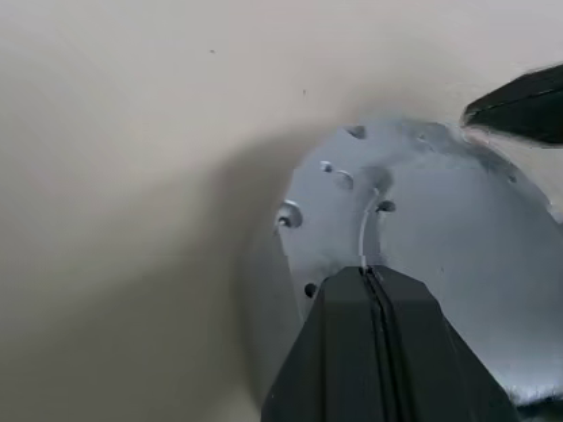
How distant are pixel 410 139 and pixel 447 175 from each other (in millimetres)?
12

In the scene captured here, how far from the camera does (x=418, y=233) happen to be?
11.8 centimetres

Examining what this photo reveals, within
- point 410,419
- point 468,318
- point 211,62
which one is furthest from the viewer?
point 211,62

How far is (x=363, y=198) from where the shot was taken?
0.117m

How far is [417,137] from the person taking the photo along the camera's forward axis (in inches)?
5.17

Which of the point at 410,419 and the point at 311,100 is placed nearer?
the point at 410,419

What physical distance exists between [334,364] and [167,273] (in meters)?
0.066

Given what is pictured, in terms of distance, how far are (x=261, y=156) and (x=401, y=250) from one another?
0.053 meters

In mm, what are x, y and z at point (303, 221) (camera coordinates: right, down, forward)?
(5, 2, 110)

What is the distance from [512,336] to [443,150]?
0.155 ft

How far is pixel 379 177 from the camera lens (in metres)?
0.122

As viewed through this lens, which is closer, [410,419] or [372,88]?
[410,419]

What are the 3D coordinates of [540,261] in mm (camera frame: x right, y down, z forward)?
(64, 12, 126)

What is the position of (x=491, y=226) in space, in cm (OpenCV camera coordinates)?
(5.1, 0.4, 12.6)

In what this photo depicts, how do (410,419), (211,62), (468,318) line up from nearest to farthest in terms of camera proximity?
(410,419)
(468,318)
(211,62)

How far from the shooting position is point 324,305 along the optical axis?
0.250 feet

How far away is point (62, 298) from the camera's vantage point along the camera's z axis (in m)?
0.110

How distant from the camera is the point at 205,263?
0.415 ft

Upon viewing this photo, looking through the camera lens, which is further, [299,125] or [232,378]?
[299,125]

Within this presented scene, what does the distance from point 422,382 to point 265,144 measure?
101 mm

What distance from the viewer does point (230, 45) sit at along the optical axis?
16.3 cm

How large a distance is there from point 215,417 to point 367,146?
69 mm

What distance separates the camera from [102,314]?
0.365 ft
